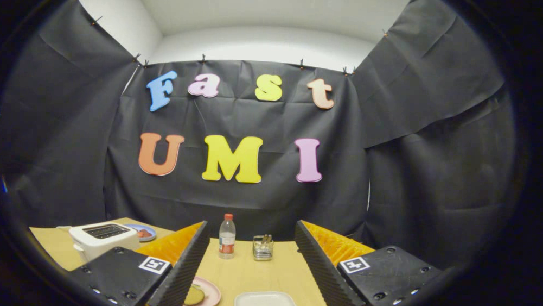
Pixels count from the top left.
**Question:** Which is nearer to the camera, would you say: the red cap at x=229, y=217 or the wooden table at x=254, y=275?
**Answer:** wooden table

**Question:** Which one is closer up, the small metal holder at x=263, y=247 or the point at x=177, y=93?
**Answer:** small metal holder at x=263, y=247

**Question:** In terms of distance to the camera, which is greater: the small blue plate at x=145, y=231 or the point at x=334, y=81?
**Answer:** point at x=334, y=81

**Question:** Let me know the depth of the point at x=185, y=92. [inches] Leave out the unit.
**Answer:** 43.3

